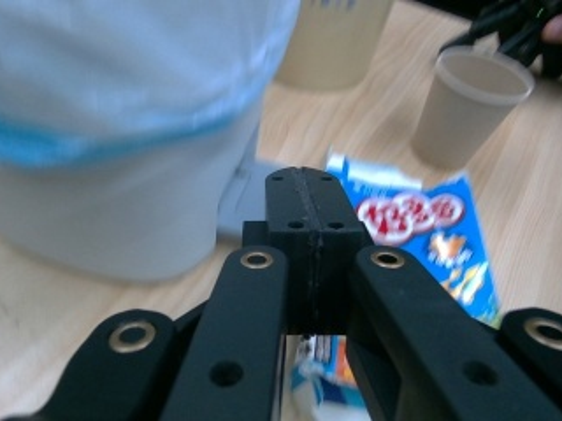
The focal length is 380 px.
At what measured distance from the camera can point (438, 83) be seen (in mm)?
308

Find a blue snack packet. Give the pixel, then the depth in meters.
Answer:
[418, 220], 0.274 meters

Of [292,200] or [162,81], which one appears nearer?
[292,200]

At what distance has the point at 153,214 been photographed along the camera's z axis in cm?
19.2

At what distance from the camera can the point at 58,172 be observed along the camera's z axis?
0.520 feet

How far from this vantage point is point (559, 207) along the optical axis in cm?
33.5

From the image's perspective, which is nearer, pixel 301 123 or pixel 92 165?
pixel 92 165

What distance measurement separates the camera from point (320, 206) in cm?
10.0

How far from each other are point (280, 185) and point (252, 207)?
13.9 centimetres

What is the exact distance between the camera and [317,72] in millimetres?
386

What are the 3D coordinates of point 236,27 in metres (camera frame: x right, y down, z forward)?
(-0.016, -0.067, 0.138)

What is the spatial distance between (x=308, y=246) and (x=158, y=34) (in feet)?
0.274

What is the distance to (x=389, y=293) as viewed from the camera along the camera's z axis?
0.068 metres

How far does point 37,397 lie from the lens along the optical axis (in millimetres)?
197

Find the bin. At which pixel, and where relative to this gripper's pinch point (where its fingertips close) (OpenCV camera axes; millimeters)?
(76, 132), offset (-78, -29, 18)

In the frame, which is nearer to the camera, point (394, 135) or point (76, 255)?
point (76, 255)

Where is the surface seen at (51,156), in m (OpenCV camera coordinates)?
(-0.083, -0.019, 0.136)

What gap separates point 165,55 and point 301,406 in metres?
0.187

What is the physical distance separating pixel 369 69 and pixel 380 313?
432 mm
